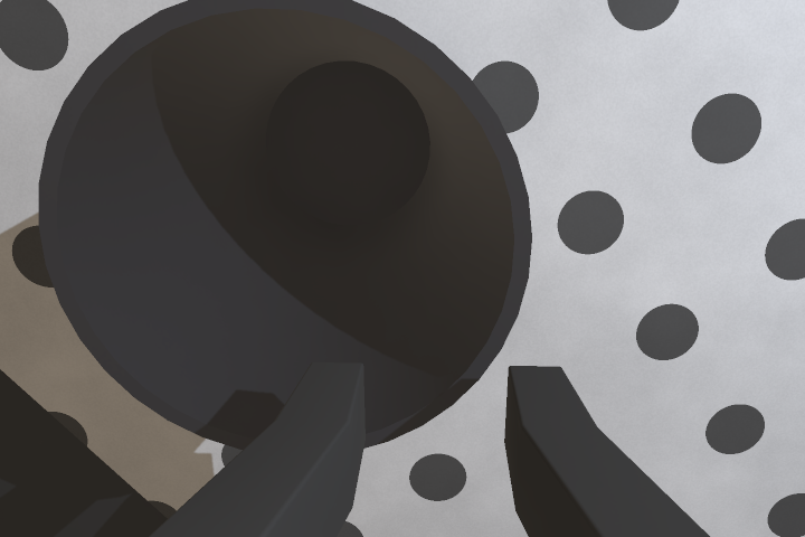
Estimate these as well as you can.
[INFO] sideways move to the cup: left: 0.048m
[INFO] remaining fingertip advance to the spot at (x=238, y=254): 0.062m
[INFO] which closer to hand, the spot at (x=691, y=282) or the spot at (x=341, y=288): the spot at (x=341, y=288)
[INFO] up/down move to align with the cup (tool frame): up: 0.008m
